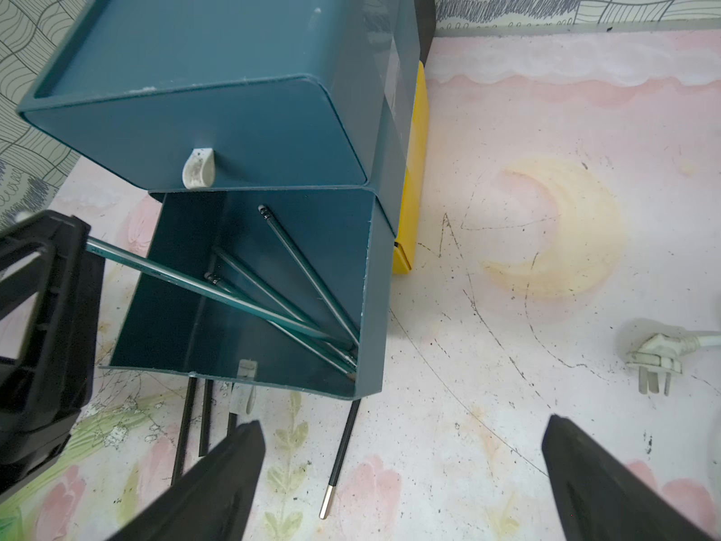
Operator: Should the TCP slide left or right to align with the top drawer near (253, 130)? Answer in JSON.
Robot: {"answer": "left"}
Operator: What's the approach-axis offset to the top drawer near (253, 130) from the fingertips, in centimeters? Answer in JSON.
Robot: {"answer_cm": 10.4}
